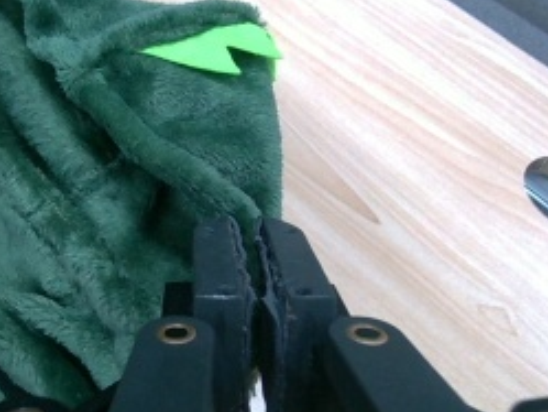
Q: Compute the depth of the spike at (x=212, y=49) in camera coordinates. (in metres)
A: 0.115
Q: Which of the fabric at (x=36, y=183) or point (x=377, y=144) is the shorter distance from the camera?
A: fabric at (x=36, y=183)
Q: How far away does point (x=474, y=153) sit from the point where this was shot in metres?
A: 0.303
